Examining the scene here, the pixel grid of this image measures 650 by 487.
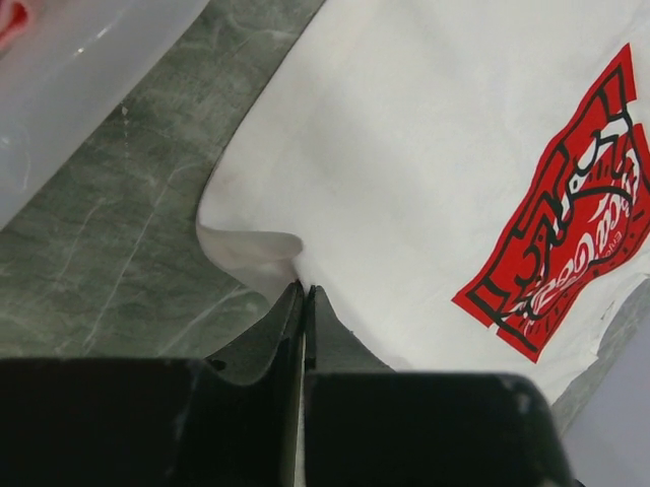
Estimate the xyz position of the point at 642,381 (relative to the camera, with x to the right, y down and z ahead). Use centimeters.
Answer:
(56.0, 23.9, 69.1)

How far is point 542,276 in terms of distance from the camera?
1.154 ft

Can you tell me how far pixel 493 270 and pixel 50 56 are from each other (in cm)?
30.1

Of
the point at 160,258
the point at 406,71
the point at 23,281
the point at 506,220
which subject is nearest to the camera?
the point at 23,281

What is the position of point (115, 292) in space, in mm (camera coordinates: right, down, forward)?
(-97, 22, 184)

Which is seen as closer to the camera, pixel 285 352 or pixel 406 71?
pixel 285 352

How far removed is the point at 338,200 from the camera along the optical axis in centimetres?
21.6

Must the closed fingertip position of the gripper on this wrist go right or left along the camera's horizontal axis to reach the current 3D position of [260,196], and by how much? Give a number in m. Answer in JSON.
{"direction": "left", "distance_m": 0.025}

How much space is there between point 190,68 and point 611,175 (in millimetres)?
368

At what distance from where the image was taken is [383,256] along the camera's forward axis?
0.246 metres

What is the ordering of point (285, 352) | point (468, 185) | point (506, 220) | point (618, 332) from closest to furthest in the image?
point (285, 352)
point (468, 185)
point (506, 220)
point (618, 332)

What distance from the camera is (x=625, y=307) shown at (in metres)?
0.624

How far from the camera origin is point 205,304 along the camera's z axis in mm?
212

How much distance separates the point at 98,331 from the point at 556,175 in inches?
13.13

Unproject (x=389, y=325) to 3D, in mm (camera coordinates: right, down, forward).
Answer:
(46, 55, 275)

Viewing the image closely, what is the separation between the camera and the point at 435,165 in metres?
0.243

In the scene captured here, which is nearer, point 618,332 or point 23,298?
point 23,298

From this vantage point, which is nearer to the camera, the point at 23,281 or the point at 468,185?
the point at 23,281

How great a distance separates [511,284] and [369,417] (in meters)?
0.340

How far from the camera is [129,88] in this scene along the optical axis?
0.514 ft

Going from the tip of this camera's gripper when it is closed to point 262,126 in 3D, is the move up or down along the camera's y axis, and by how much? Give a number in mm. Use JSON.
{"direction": "up", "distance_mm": 75}

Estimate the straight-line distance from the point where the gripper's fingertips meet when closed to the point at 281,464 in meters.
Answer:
0.079

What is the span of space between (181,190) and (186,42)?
63 millimetres

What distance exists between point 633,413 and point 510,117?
0.694m

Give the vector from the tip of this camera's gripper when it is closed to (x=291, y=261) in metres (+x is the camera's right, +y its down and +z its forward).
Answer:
(-0.007, -0.011, 0.015)

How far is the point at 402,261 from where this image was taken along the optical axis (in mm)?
256

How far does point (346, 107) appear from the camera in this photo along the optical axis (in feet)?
0.668
